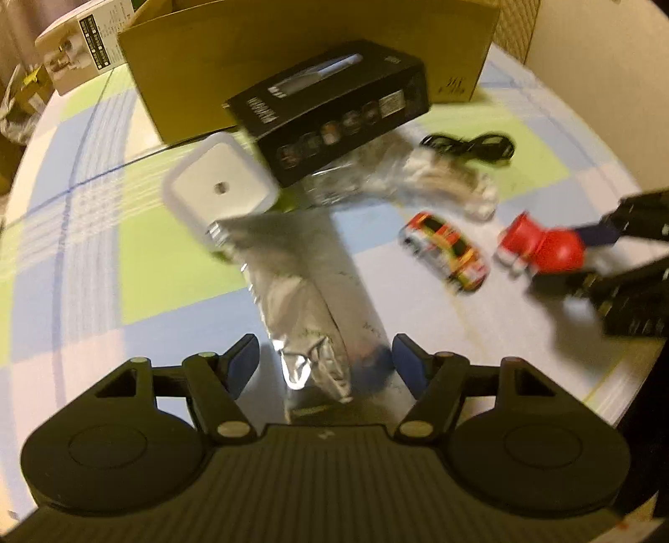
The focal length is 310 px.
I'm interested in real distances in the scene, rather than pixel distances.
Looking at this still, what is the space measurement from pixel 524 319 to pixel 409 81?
0.18 metres

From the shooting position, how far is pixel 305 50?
0.21m

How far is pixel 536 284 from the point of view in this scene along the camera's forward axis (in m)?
0.20

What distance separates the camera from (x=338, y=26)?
0.20m

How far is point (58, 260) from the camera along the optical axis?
20.4 centimetres

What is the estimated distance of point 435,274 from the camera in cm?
20.3

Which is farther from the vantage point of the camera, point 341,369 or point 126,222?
point 126,222

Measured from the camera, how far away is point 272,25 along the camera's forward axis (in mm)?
183

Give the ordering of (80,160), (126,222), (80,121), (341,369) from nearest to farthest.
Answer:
(341,369) < (126,222) < (80,160) < (80,121)

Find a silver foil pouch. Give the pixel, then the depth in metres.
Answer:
(310,301), 0.125 metres

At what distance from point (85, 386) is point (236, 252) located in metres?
0.17

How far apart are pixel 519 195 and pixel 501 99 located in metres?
0.18

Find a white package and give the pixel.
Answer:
(80,46)

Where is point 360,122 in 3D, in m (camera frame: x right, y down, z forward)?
(0.022, -0.091, 0.185)

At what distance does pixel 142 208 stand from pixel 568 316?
0.36 meters

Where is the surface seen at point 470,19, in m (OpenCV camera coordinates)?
(0.133, -0.226, 0.197)

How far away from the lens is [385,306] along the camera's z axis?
0.19 m

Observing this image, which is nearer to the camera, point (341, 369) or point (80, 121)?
point (341, 369)

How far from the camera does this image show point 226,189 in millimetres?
191
